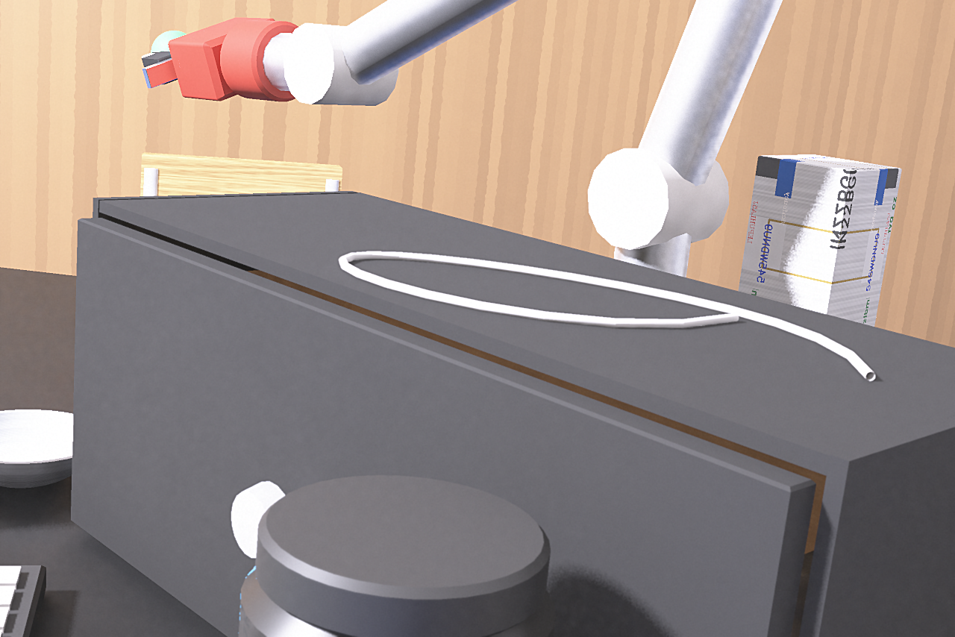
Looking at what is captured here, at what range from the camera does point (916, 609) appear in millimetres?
364

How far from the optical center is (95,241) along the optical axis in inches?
22.36

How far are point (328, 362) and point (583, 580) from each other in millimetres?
132

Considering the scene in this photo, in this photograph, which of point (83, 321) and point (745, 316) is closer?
point (745, 316)

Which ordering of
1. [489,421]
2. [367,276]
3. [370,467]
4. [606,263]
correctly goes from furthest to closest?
[606,263] → [367,276] → [370,467] → [489,421]

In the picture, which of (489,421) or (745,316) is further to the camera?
(745,316)

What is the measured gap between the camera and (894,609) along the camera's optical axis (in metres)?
0.353

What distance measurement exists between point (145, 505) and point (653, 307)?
24.6 centimetres

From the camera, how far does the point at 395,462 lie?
426 millimetres

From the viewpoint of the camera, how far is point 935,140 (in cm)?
410.5

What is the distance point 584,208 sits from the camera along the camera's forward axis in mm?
3865

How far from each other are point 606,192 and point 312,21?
9.535 ft

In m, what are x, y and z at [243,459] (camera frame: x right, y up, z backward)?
(-0.092, -0.056, -0.494)

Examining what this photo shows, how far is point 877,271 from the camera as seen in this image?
0.834 m

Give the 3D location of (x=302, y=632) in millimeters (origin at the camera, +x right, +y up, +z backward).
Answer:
(-41, -74, -297)

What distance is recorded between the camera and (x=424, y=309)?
0.433 metres

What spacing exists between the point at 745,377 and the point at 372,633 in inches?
6.03

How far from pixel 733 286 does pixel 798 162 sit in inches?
130.74

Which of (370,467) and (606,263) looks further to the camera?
(606,263)

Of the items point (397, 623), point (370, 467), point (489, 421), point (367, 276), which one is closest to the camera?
point (397, 623)

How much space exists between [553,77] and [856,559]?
137.77 inches

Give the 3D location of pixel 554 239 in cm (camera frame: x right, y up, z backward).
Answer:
(23.8, 24.5, -386.5)

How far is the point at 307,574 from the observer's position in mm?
293
